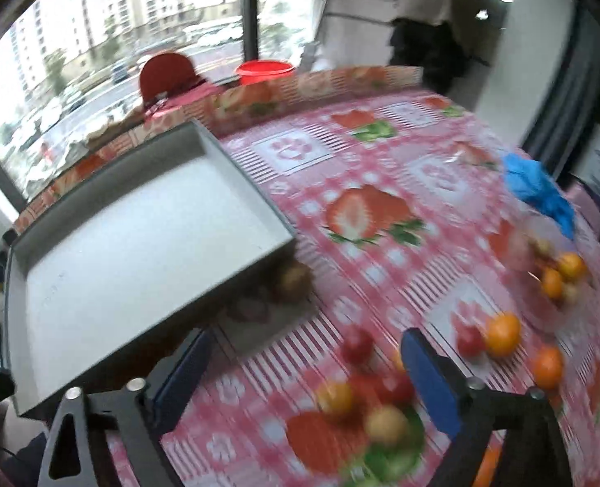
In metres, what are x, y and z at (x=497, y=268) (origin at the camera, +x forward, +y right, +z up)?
(0.190, 0.193, -0.021)

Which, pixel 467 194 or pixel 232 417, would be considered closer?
pixel 232 417

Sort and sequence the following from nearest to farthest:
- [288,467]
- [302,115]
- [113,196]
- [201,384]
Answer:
[288,467], [201,384], [113,196], [302,115]

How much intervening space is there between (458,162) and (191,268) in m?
0.345

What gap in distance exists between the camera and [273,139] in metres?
0.287

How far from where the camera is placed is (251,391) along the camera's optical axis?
0.136 metres

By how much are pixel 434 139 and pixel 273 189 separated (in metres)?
0.257

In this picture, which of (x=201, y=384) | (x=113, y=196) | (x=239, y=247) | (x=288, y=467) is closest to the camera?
(x=288, y=467)

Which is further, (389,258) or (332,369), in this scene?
(389,258)

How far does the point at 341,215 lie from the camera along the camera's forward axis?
0.717 ft

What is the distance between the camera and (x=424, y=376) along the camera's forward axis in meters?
0.081

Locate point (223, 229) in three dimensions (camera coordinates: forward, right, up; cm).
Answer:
(20.3, -6.4, 1.2)

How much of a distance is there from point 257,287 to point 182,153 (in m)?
0.197

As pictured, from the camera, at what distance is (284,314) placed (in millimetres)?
167

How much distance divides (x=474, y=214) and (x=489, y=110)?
1.048 m

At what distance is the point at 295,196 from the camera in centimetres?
23.1

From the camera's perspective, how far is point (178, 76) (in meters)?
0.960

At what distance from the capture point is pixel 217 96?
0.926 feet

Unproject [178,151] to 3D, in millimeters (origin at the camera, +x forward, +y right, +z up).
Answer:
(266, -147, 113)

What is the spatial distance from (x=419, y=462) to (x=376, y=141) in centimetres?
33.3

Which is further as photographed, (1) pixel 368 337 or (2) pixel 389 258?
(2) pixel 389 258

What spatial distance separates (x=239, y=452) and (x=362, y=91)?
51.0cm

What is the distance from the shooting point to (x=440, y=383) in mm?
69
